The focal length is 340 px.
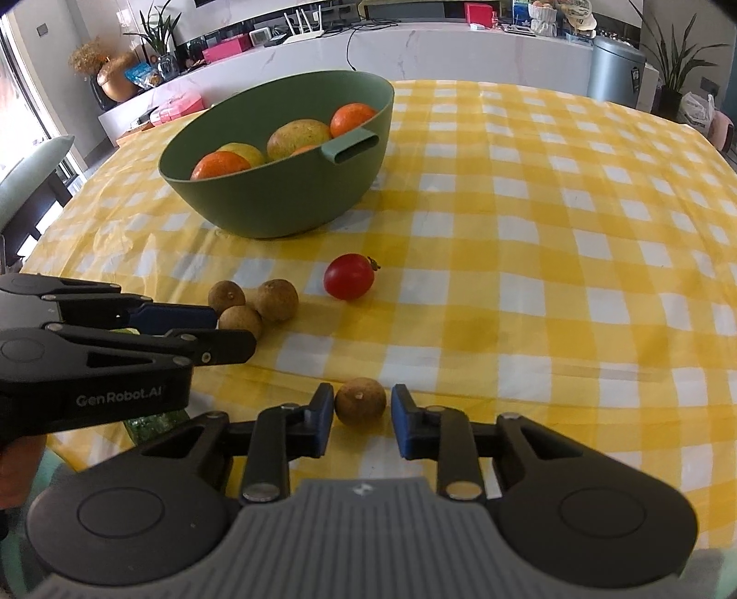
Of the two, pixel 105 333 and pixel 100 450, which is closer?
pixel 105 333

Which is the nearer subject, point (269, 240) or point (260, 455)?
point (260, 455)

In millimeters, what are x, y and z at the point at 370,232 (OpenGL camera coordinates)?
(5, 57, -247)

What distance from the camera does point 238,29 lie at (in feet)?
4.58

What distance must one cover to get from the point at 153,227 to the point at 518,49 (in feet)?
5.29

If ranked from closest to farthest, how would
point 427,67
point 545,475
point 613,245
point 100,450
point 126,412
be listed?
point 545,475 < point 126,412 < point 100,450 < point 613,245 < point 427,67

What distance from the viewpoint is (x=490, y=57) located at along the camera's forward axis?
3.840 feet

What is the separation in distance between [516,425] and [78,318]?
0.19 metres

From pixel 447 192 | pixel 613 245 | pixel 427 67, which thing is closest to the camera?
pixel 613 245

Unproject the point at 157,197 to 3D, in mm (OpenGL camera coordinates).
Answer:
(-248, 136, -347)

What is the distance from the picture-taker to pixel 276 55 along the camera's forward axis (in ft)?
4.33

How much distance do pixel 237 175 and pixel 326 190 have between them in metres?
0.06

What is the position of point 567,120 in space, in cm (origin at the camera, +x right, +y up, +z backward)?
(25.2, 23.5, -32.5)

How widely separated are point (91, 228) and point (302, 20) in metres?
1.69

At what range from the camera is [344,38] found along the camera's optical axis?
4.021 ft

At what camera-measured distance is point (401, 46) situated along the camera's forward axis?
4.003ft

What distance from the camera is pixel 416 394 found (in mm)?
174

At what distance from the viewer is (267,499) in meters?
0.05

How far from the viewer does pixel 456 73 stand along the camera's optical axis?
128.1 cm

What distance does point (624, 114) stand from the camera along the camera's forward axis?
0.34 meters

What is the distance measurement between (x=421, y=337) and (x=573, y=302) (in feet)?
0.33

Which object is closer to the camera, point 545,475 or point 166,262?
point 545,475

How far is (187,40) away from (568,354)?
8.006 ft
